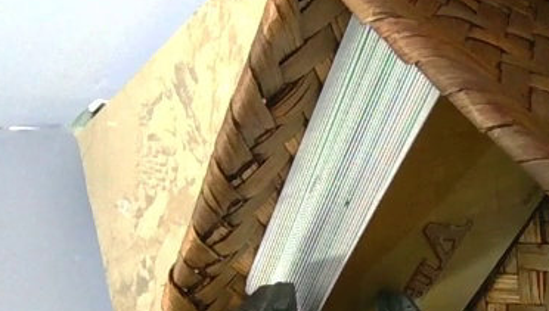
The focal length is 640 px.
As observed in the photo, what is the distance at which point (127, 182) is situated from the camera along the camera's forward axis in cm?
37.3

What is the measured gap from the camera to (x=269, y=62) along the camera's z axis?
0.130 m

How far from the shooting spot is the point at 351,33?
13.0 centimetres

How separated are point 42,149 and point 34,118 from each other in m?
0.029

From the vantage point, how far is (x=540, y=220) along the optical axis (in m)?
0.155

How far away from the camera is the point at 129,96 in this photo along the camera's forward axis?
1.179 feet

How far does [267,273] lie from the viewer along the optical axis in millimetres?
159

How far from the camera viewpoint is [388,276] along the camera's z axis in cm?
14.3

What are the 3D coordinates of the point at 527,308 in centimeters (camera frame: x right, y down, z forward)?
(6.8, 4.1, 16.1)

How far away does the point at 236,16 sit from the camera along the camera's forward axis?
10.42 inches

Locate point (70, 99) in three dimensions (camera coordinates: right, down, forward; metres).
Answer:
(-0.121, -0.033, 0.407)

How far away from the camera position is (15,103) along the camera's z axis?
40.0 cm

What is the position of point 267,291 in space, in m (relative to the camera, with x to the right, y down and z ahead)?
(-0.001, 0.028, 0.134)

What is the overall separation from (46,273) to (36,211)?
0.136 ft

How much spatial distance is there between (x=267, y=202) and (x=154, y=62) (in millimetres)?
193

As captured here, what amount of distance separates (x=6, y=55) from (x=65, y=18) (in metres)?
0.048
